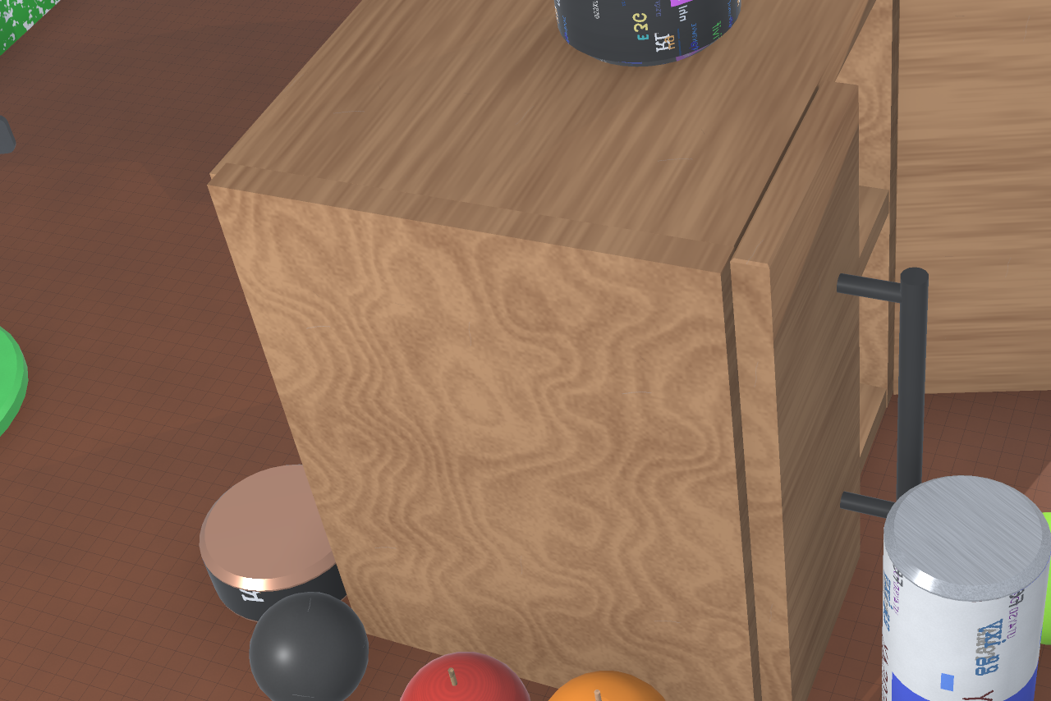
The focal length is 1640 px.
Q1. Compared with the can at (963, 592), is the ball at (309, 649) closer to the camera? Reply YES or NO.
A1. NO

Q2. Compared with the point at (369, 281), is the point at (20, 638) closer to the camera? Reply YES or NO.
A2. NO

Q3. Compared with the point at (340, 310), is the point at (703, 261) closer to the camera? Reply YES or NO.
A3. YES

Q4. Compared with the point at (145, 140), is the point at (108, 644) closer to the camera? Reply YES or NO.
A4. YES

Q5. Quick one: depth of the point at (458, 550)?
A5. 0.734 m

